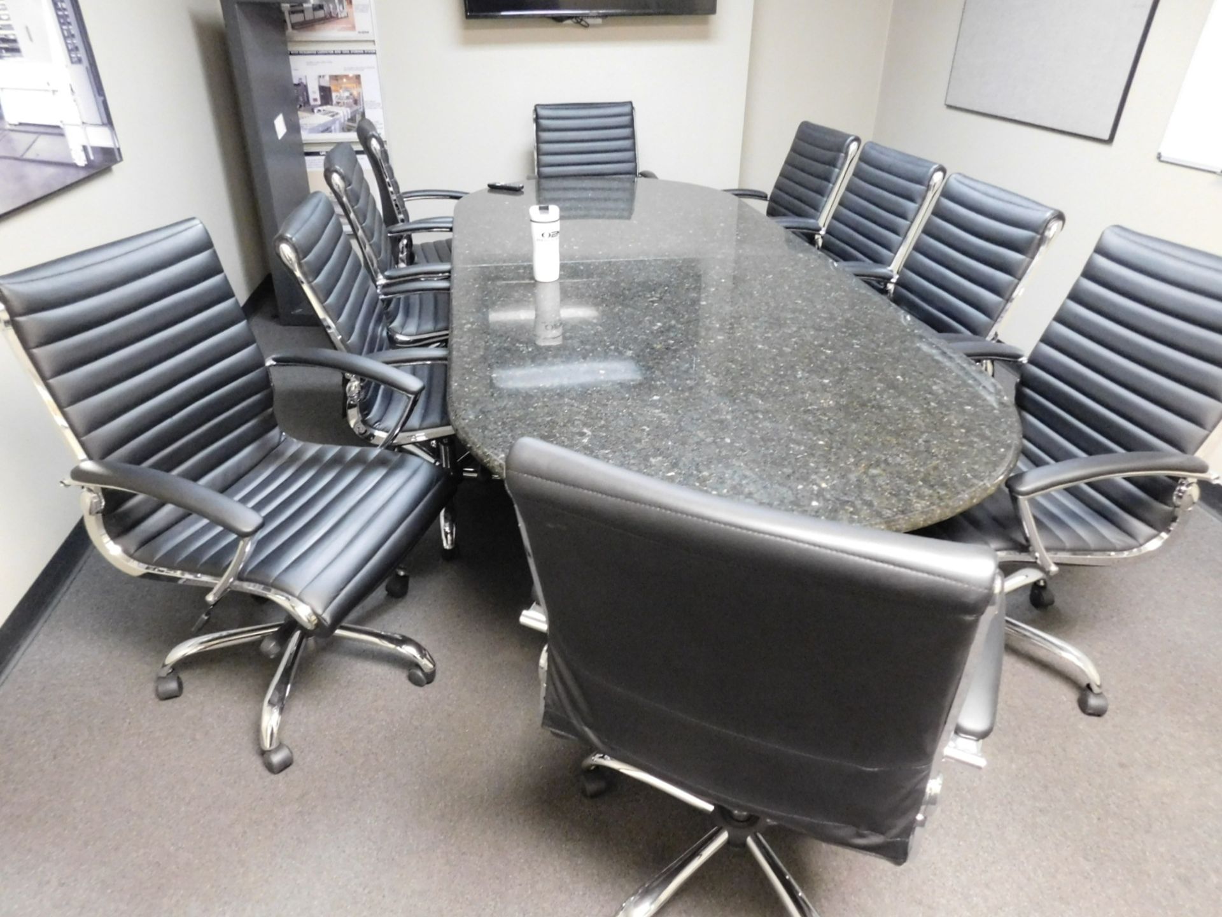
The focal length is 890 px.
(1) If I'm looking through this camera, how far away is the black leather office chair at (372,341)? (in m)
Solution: 2.14 m
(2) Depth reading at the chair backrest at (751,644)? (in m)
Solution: 1.01 m
